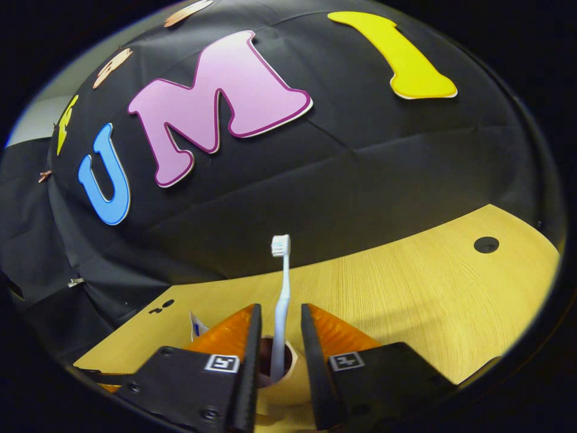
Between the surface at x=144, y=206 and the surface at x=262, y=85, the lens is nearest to the surface at x=262, y=85.
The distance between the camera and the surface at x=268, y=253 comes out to forty-two centimetres.
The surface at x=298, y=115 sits twenty-seven centimetres from the camera.
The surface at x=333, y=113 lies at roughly twenty-six centimetres from the camera.
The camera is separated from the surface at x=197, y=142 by thirty centimetres.
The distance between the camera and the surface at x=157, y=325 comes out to thirty-six centimetres.
